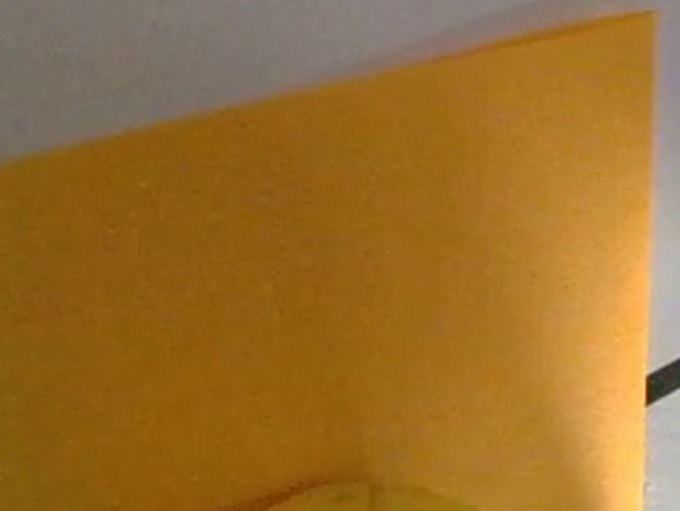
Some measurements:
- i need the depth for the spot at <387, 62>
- about 85 millimetres
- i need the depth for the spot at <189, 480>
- about 83 millimetres
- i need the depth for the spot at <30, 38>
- about 66 millimetres
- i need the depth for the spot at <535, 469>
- about 110 millimetres
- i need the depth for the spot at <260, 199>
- about 80 millimetres
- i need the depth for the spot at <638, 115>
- about 106 millimetres
